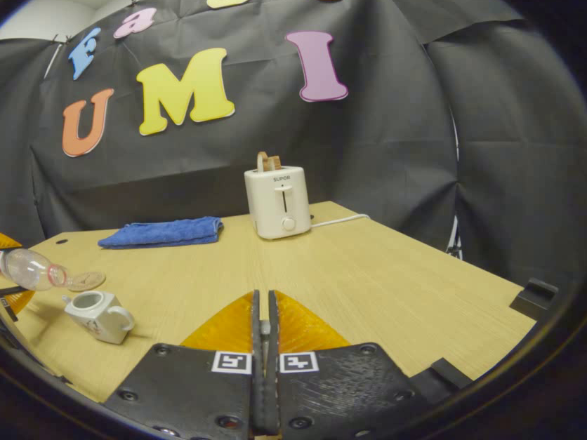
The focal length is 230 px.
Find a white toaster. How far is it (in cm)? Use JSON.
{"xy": [274, 188], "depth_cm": 49.2}
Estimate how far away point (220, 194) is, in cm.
77.3
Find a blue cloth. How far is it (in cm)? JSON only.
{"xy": [184, 231], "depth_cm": 57.8}
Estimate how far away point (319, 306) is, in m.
0.250
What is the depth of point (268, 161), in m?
0.584
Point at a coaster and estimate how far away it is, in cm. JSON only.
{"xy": [87, 281], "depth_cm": 35.4}
